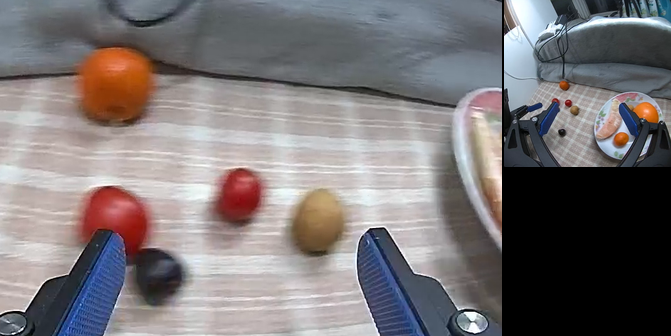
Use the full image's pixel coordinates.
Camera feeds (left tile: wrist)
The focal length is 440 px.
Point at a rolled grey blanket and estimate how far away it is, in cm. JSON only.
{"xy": [227, 25], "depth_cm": 25.2}
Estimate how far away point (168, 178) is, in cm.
22.0
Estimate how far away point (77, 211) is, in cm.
19.5
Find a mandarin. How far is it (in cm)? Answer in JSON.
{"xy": [115, 84], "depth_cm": 21.6}
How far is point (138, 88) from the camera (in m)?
0.224
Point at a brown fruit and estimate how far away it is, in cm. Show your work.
Pixel: (318, 221)
Endpoints: (310, 256), (326, 188)
Size in the image = √((326 - 310)² + (256 - 188)²) = 70 px
Physical size ≈ 3.3 cm
Distance = focal length × physical size / size in the image = 440 × 3.3 / 70 = 20.7 cm
